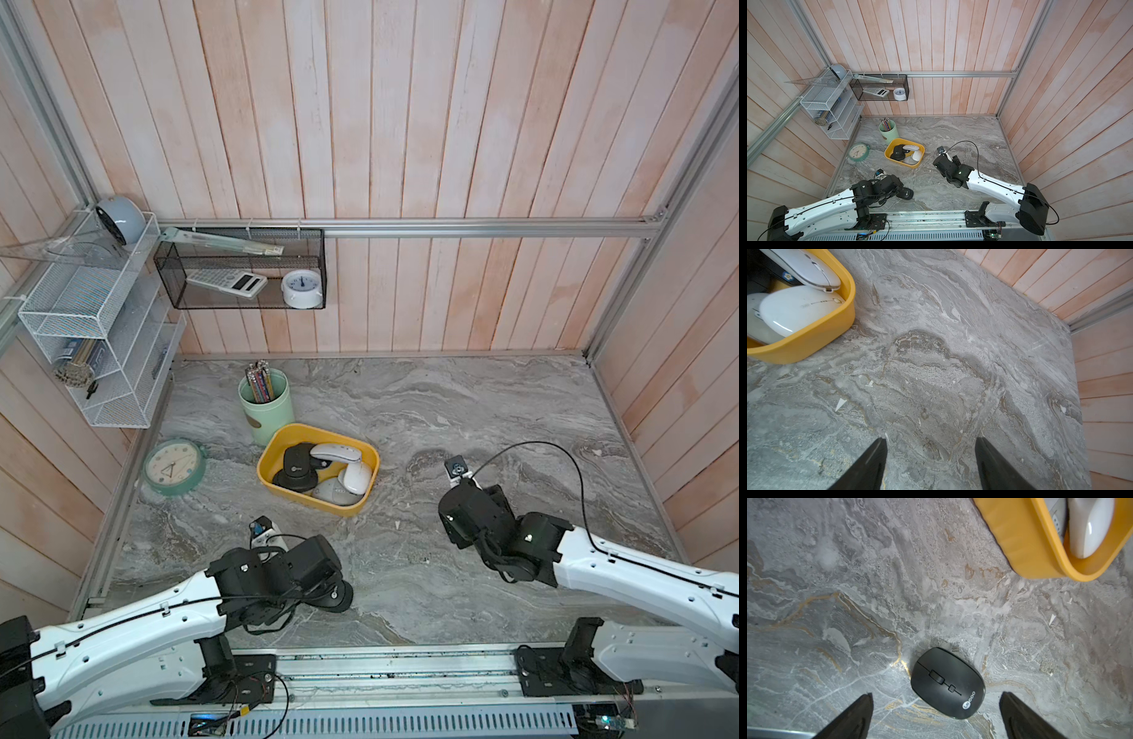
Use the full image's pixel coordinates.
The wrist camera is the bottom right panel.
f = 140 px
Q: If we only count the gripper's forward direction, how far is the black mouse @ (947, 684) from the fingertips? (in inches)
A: 1.4
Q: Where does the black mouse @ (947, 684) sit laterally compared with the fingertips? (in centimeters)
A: 1.1 right
